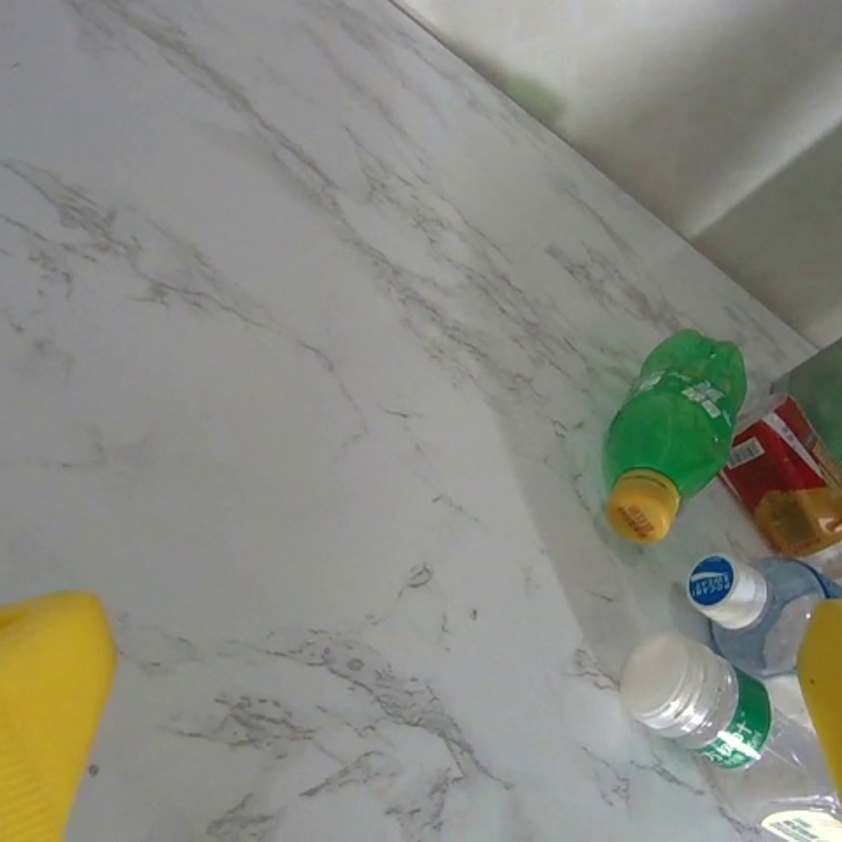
In the camera image, with column numbers increasing rightward, does the green plastic bottle at x=667, y=446 have a smaller or larger column number than the gripper? Format: JSON
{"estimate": "larger"}

A vertical line starts at the photo's centre and slides sideways. To cross the green plastic bottle at x=667, y=446 before reaching a side edge, which way should it slide, right or left? Format: JSON
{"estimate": "right"}

Were the photo printed and hung upside down on a wall, which of the green plastic bottle at x=667, y=446 or the blue-capped bottle at x=760, y=604 would be seen nearer the ceiling? Format: JSON
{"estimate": "the blue-capped bottle"}

If you push the blue-capped bottle at x=760, y=604 sideways from its right side, as seen from the camera, does it move toward the gripper or away from the gripper? Format: JSON
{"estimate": "toward the gripper"}

Of the two sideways gaps around the blue-capped bottle at x=760, y=604, is the gap to the left border the smaller one? Format: JSON
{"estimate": "no"}

